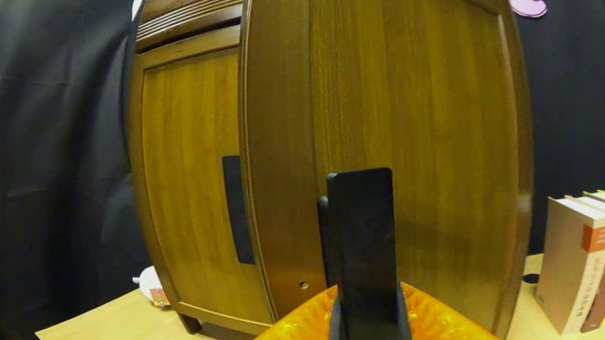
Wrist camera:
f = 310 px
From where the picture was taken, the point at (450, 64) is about 0.22 m away.
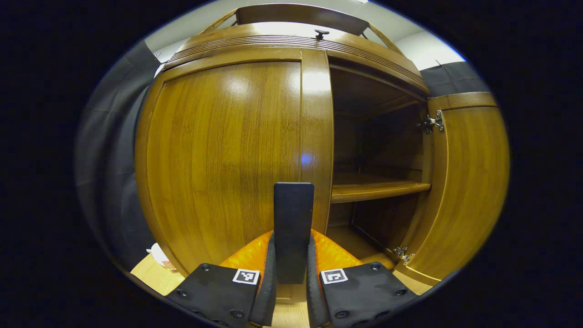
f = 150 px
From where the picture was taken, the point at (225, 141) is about 0.18 m away.
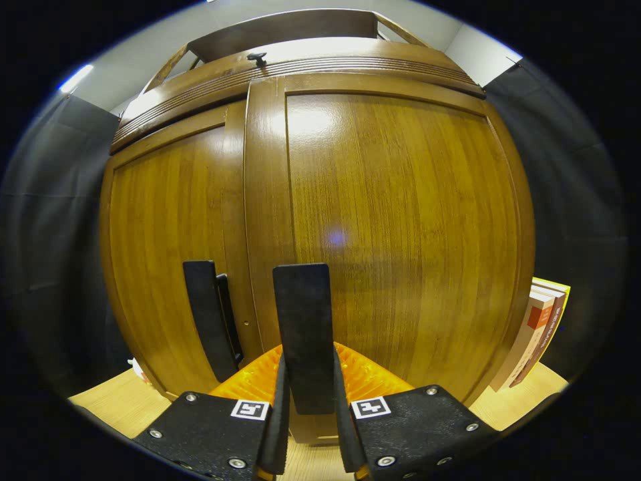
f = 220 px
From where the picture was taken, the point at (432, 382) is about 0.17 m away.
